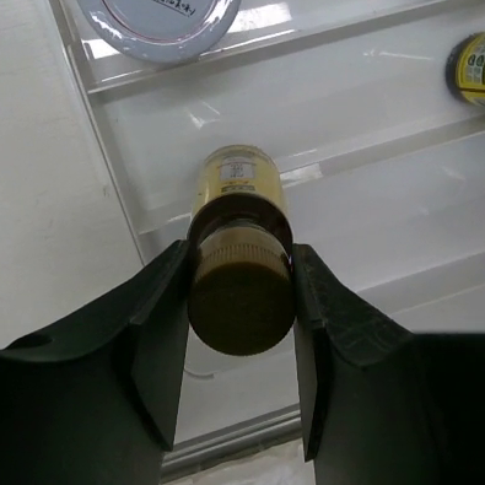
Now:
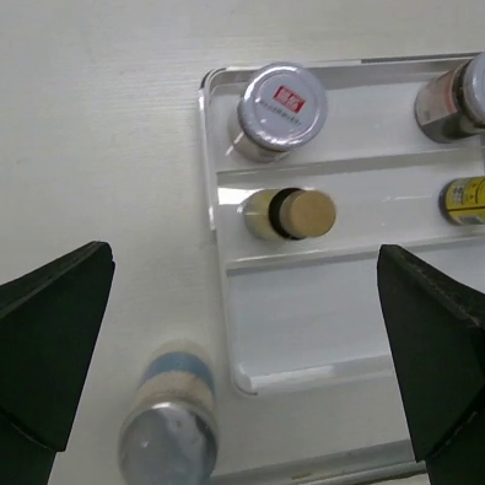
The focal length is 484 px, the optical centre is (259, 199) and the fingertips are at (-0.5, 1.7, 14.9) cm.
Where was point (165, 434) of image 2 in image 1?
out of view
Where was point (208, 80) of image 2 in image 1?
out of view
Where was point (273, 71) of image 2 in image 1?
out of view
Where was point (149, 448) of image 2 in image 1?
out of view
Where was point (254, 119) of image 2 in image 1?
[109, 18]
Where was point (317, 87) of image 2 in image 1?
out of view
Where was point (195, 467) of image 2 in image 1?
out of view
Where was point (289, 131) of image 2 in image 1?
[177, 30]
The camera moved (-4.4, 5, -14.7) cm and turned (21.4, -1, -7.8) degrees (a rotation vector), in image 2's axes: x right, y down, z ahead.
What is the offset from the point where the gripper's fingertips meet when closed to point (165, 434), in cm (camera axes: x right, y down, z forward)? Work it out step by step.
Match in image 1: out of view, so can't triangulate
Estimated depth ≈ 27.3 cm
Right of the camera ≈ -5.4 cm
Down from the camera ≈ 13.4 cm
Offset = (right, down, depth) − fingertips = (-5.4, 13.4, 27.3) − (-0.5, 1.7, 14.9) = (-4.9, 11.7, 12.4) cm
If I closed now, would that point be between the fingertips? no
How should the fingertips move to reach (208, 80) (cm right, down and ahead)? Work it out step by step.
Match in image 1: out of view, so can't triangulate
Estimated depth ≈ 38.9 cm
Right of the camera = (x − centre x) × depth ÷ focal length = (208 − 259) × 38.9 ÷ 484 = -4.1 cm
Down from the camera = (y − centre y) × depth ÷ focal length = (80 − 199) × 38.9 ÷ 484 = -9.6 cm
Offset = (right, down, depth) − fingertips = (-4.1, -9.6, 38.9) − (-0.5, 1.7, 14.9) = (-3.6, -11.3, 24.0) cm
If I closed now, would that point be between the fingertips? no
